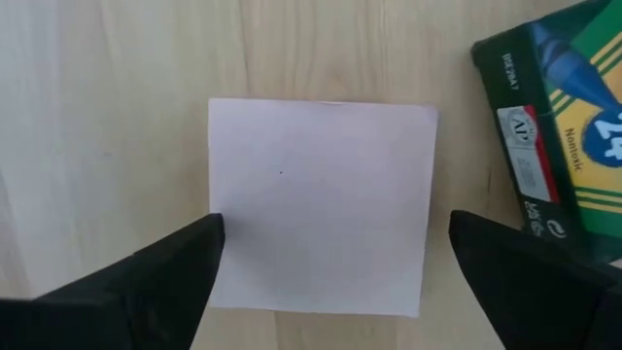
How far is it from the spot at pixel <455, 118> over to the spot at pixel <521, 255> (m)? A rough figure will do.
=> 0.05 m
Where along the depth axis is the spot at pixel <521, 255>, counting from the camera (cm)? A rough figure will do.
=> 8 cm
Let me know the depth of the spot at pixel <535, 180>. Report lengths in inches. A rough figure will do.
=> 4 in
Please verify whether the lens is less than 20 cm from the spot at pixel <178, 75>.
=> yes
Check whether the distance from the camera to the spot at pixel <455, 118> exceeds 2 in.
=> yes
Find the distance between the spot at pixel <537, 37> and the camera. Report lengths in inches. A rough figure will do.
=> 3 in
